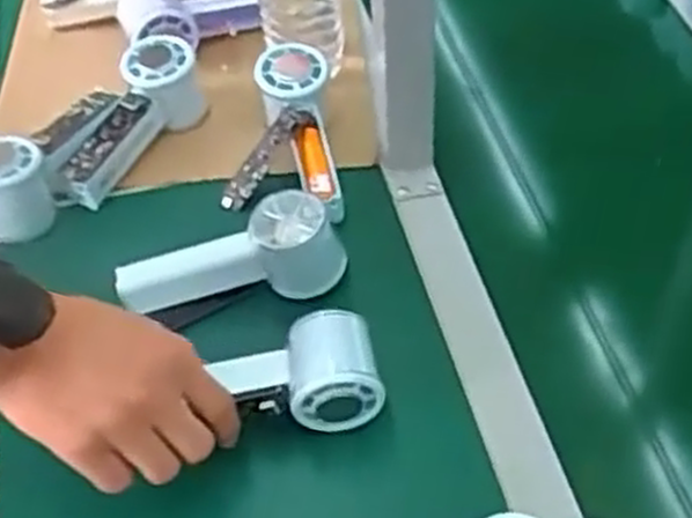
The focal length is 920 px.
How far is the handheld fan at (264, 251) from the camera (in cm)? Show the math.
Endpoints: (125, 306), (326, 209)
Real size ≈ 15.7 cm
Size in the image = sqrt((326 - 125)^2 + (306 - 209)^2) = 223 px
Depth = focal length * real size / size in the image = 920 * 15.7 / 223 = 64.8 cm
